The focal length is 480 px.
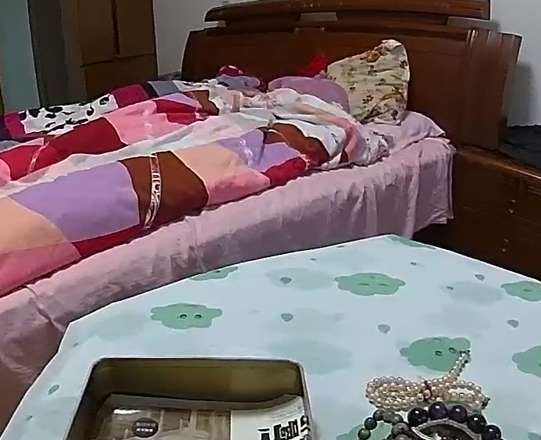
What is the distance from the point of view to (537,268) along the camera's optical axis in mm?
1512

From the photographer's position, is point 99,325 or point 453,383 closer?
point 453,383

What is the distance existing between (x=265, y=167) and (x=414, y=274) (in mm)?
826

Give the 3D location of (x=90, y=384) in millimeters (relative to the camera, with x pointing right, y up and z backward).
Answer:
(-122, -106, -292)

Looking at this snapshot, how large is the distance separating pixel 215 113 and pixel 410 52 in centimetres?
84.5

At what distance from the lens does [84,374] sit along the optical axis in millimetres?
359

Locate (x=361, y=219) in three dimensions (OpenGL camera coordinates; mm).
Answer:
(261, 7, -1373)

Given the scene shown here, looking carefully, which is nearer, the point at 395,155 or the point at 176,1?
the point at 395,155

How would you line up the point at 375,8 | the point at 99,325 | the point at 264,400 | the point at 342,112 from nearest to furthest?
the point at 264,400, the point at 99,325, the point at 342,112, the point at 375,8

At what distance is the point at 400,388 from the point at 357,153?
1.18 m

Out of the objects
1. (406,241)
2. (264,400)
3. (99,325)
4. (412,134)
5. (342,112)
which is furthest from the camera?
(412,134)

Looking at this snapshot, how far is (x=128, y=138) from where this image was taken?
4.226ft

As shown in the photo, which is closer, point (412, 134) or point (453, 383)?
point (453, 383)

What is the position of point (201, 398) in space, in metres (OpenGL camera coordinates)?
(-0.050, -0.129, -0.330)

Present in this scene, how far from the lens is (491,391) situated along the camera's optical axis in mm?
339

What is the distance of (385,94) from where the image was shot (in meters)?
1.78

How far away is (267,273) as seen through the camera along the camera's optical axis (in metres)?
0.51

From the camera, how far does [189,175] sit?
3.691 feet

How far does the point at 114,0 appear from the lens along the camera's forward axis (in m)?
3.17

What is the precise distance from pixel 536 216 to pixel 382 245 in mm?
1207

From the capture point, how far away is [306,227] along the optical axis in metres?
1.23

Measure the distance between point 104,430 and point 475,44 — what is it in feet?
6.04

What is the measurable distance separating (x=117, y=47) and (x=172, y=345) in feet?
11.13
